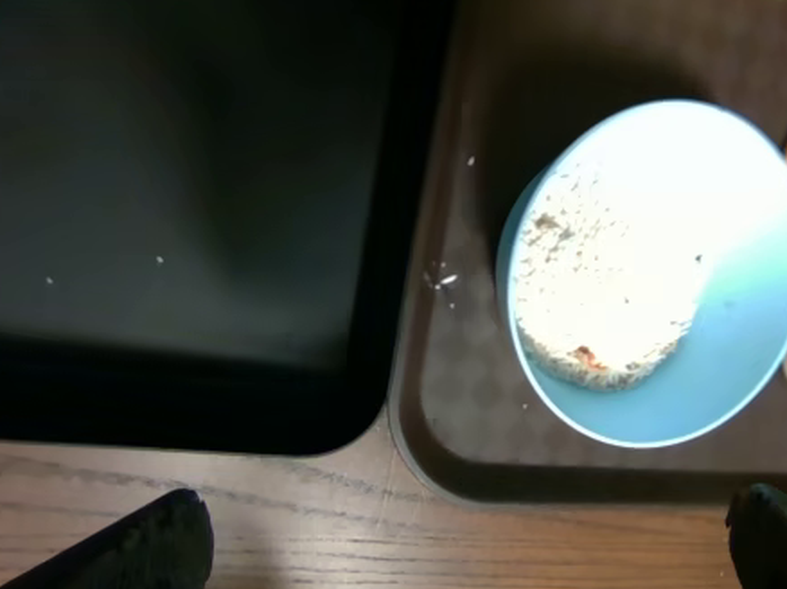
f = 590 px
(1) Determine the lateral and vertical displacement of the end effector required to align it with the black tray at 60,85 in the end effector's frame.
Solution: It's 5.0 inches to the left and 2.2 inches up.
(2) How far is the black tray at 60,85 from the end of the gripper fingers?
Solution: Looks like 7.2 inches.
